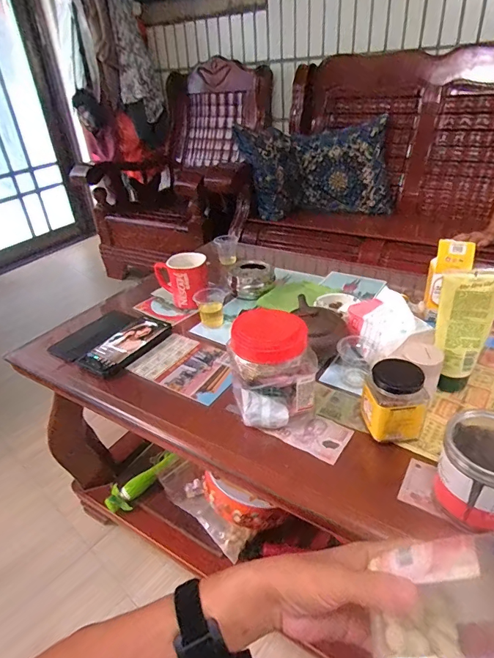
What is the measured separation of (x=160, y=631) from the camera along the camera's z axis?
1.021 feet

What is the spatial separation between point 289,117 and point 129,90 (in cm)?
99.5

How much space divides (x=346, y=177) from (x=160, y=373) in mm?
1524

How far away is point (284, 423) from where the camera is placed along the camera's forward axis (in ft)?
1.771

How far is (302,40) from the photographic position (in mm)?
2086

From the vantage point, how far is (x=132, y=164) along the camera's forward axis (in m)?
2.407

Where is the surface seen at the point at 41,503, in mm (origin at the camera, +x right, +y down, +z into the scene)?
(-554, 469, 1102)

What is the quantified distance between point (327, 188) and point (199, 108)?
0.987m

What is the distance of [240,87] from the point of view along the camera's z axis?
2292mm

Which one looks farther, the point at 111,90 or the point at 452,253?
the point at 111,90

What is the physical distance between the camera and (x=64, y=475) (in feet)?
3.761

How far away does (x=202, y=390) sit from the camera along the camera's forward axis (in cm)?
62.8

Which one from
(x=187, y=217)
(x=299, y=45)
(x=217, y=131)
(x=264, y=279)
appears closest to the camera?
(x=264, y=279)

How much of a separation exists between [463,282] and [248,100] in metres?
2.135

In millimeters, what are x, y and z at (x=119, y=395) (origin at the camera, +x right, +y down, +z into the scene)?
(-207, 108, 667)

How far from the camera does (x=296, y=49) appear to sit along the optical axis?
6.971 ft

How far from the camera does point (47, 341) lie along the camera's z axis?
77.5 cm

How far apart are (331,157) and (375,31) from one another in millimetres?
613

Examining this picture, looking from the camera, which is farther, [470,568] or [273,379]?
[273,379]

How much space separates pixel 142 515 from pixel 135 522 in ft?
0.068

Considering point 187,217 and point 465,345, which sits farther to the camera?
point 187,217

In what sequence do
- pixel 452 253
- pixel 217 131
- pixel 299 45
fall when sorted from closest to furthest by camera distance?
1. pixel 452 253
2. pixel 299 45
3. pixel 217 131

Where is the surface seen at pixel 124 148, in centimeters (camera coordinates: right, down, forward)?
(-73.2, -108.3, 245.3)
